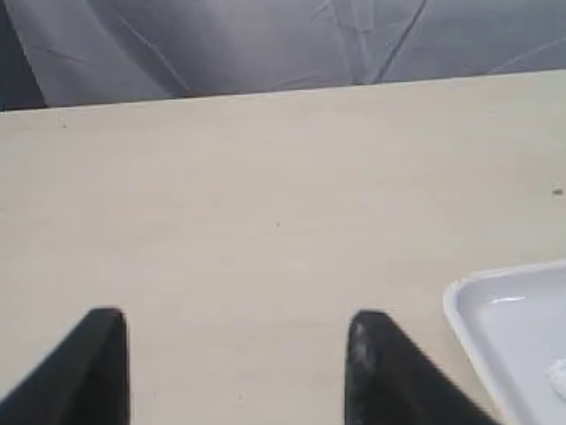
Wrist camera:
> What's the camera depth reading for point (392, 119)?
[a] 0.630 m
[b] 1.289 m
[a]
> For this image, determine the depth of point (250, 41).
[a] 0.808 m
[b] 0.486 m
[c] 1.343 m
[a]
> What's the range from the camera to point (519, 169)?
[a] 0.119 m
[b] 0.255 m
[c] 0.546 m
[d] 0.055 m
[c]
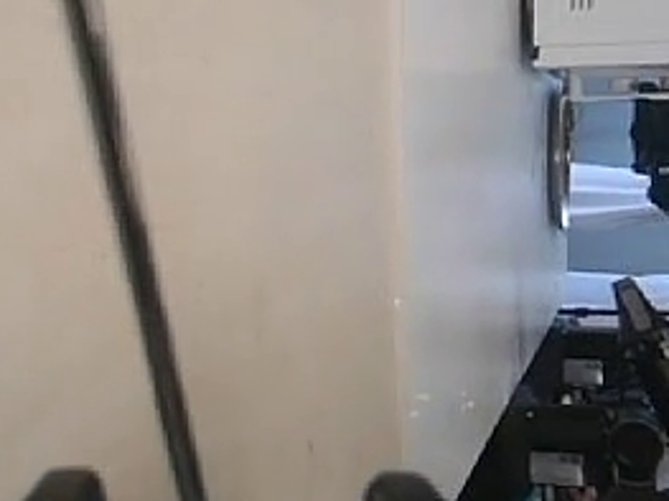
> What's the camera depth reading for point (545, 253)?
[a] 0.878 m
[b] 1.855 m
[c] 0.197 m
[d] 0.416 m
[b]
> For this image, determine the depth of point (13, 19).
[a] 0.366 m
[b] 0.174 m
[a]
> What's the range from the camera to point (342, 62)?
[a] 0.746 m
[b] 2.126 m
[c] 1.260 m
[a]
